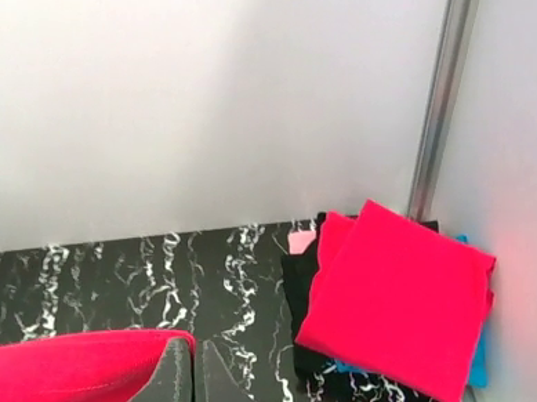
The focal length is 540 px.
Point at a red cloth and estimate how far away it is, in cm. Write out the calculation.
Location: (401, 299)
Opposite edges: (369, 369), (426, 228)
Size in pixels = √((426 - 369)² + (369 - 228)²) = 152 px
True size ≈ 20.2 cm
Distance from the camera = focal length × true size / size in pixels = 540 × 20.2 / 152 = 71.8 cm
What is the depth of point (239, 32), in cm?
70.6
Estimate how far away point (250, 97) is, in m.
0.777
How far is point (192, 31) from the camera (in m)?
0.704
